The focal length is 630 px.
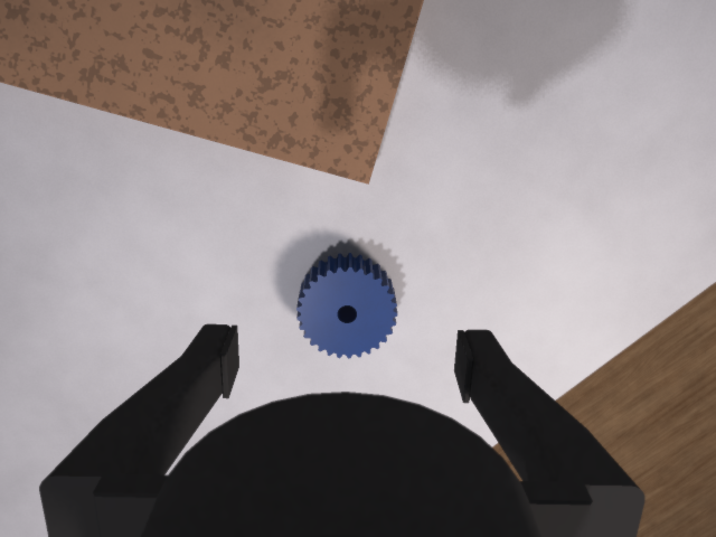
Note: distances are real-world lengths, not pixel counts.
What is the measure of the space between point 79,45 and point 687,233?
0.296m

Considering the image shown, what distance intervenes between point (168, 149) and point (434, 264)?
14.1 centimetres

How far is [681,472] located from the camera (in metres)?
1.478

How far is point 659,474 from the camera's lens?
4.852ft

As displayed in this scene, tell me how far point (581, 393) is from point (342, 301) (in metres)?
1.221

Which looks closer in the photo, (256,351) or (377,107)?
(377,107)

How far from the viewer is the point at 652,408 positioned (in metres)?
1.411

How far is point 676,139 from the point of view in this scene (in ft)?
0.989

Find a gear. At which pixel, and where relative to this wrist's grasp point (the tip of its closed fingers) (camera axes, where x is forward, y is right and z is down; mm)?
(347, 321), offset (127, -2, 3)

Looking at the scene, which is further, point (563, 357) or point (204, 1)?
point (563, 357)

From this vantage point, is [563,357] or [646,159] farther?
[563,357]

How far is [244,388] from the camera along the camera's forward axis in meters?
0.347

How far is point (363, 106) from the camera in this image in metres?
0.272

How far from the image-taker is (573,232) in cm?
31.7

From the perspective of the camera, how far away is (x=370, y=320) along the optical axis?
31.1 cm

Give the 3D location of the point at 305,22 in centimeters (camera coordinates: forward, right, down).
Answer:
(25.9, -2.1, -10.0)

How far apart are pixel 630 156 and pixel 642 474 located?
1397 mm

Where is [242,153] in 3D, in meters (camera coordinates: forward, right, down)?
(0.300, -0.055, -0.054)
